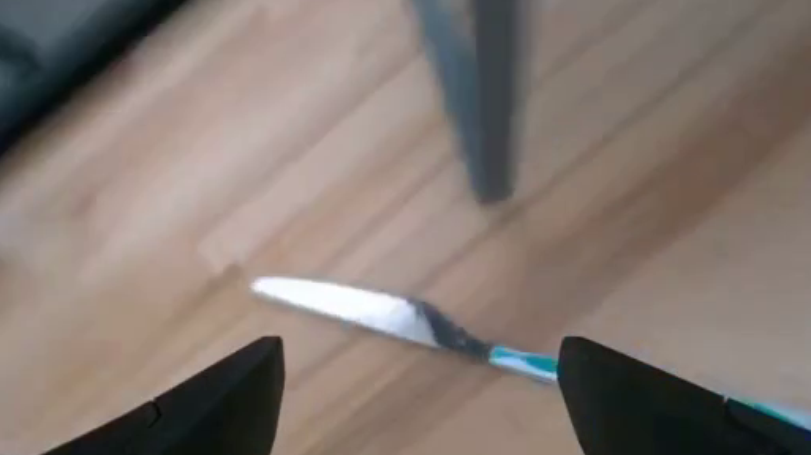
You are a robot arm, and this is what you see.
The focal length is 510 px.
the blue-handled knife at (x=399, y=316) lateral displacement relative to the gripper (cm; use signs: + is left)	0.2
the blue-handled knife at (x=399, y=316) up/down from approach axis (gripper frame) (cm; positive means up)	-3.6
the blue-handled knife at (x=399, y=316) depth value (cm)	21.8
